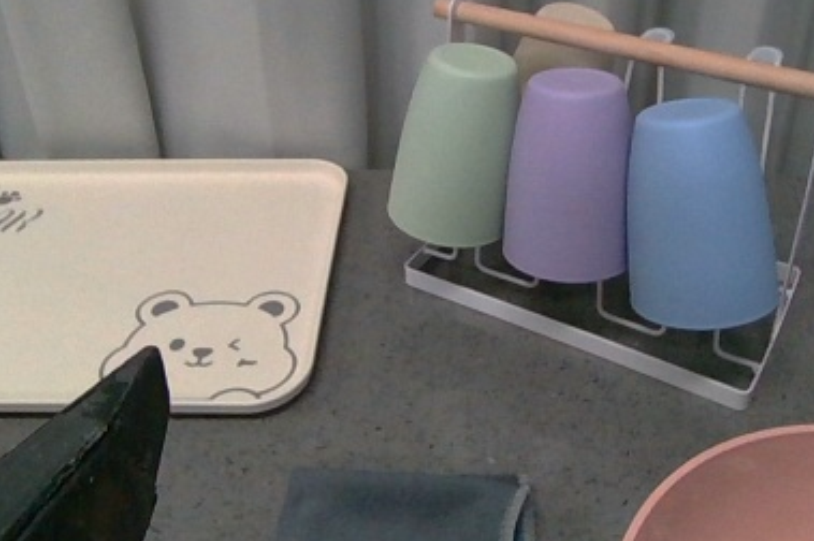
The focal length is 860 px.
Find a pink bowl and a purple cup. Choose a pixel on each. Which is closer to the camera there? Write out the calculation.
Pink bowl: pixel (795, 494), depth ≈ 34.1 cm
Purple cup: pixel (570, 147), depth ≈ 45.6 cm
Comparison: 34.1 < 45.6
Closer: pink bowl
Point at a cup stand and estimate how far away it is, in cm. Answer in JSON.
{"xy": [718, 366], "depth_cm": 49.5}
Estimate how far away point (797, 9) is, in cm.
66.5
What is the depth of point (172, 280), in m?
0.58
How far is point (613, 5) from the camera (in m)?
0.65
